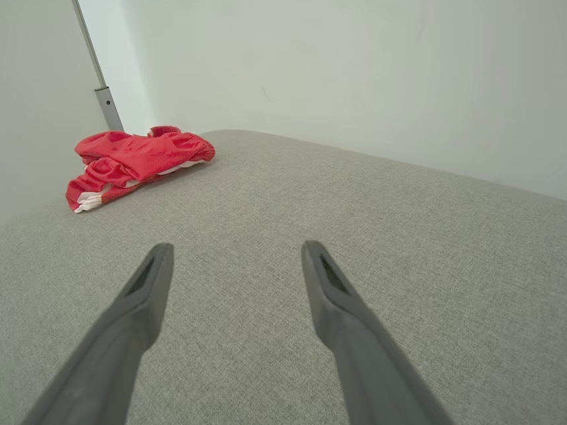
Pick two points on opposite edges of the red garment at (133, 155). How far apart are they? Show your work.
Real size: about 16.1 cm
Endpoints: (70, 181), (188, 133)
Size in pixels = sqrt((188 - 70)^2 + (181 - 133)^2) = 127 px
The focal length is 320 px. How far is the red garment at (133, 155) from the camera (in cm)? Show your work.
Depth = focal length * real size / size in pixels = 320 * 16.1 / 127 = 40.6 cm
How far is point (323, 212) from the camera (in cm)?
29.9
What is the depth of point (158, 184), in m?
0.416
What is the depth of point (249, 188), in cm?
36.2
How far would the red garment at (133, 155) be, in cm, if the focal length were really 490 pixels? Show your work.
Depth = focal length * real size / size in pixels = 490 * 16.1 / 127 = 62.1 cm
